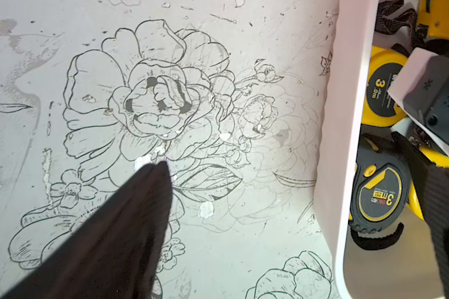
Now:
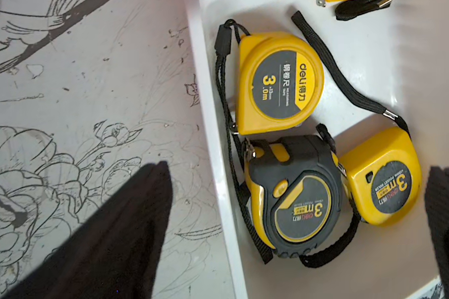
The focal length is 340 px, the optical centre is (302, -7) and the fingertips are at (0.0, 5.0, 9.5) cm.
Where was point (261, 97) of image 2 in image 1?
[372, 94]
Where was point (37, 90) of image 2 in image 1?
[234, 16]
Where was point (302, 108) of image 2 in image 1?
[397, 113]
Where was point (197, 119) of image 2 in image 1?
[319, 87]
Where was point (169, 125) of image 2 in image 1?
[301, 82]
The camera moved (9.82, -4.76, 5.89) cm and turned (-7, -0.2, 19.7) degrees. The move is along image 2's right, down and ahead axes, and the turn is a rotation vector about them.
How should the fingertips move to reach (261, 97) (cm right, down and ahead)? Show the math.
In image 1: (372, 94)
Lens distortion: small
Corrected for the turn = (372, 94) rotated by (7, 0.2, -19.7) degrees = (394, 22)
Disparity in x = 394 − 261 = 133 px
Pixels from centre = 394 − 302 = 92 px
Depth = (focal length × move right − pixels from centre × move ahead) ÷ disparity = (340 × 9.82 − 92 × 5.89) ÷ 133 = (3338.8 − 541.88) ÷ 133 = 2796.92 ÷ 133 = 21.0 cm
Right of the camera ≈ -2.5 cm
Down from the camera ≈ 6.0 cm
From the fingertips = (right, down, depth) − fingertips = (-2.5, 6.0, 21.0) − (0.0, 5.0, 9.5) = (-2.5, 1.0, 11.5) cm
Is that point where the fingertips would close? no
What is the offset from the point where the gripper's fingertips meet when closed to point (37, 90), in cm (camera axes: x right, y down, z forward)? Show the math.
In image 1: (234, 16)
Lens distortion: small
Corrected for the turn = (234, 16) rotated by (7, 0.2, -19.7) degrees = (240, -4)
Disparity in x = 240 − 37 = 203 px
Pixels from centre = 240 − 302 = -62 px
Depth = (focal length × move right − pixels from centre × move ahead) ÷ disparity = (340 × 9.82 − (-62) × 5.89) ÷ 203 = (3338.8 − (-365.18)) ÷ 203 = 3703.98 ÷ 203 = 18.2 cm
Right of the camera ≈ -14.2 cm
Down from the camera ≈ 4.9 cm
From the fingertips = (right, down, depth) − fingertips = (-14.2, 4.9, 18.2) − (0.0, 5.0, 9.5) = (-14.2, -0.1, 8.7) cm
Is that point where the fingertips would close? no
